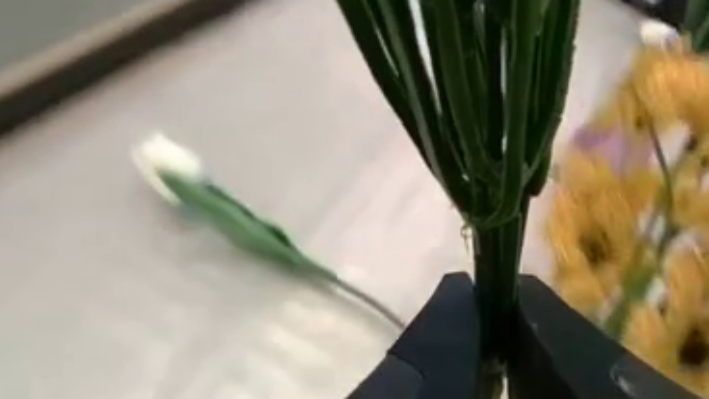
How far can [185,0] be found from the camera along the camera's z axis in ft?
1.75

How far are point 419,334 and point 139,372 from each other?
310 mm

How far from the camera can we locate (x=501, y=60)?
0.278ft

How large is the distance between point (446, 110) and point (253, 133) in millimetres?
409

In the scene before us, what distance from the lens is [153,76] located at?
19.56 inches

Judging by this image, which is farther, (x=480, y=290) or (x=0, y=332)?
(x=0, y=332)

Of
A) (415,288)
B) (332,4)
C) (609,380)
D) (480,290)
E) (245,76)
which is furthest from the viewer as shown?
(332,4)

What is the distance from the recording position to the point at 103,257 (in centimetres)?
39.3

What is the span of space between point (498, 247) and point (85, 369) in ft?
1.03

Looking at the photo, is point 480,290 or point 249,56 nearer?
point 480,290

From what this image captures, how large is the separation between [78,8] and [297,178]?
140.9 cm

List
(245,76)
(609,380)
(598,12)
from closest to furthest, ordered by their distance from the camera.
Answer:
(609,380)
(245,76)
(598,12)

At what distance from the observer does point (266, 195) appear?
0.45 metres

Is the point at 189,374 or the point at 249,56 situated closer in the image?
the point at 189,374

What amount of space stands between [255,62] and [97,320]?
25.6 centimetres

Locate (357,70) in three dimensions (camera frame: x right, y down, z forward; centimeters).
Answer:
(0.4, -11.6, 56.6)

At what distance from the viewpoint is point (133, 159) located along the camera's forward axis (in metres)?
0.44

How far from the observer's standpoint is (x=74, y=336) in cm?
36.0

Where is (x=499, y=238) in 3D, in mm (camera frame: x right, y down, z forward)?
(22, 6, 93)

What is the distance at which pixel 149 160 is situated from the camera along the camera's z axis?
41.5cm

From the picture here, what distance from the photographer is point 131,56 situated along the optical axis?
501 mm

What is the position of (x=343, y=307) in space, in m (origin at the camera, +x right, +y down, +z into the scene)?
(-0.006, 0.070, 0.411)

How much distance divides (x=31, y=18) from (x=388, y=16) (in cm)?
172.2
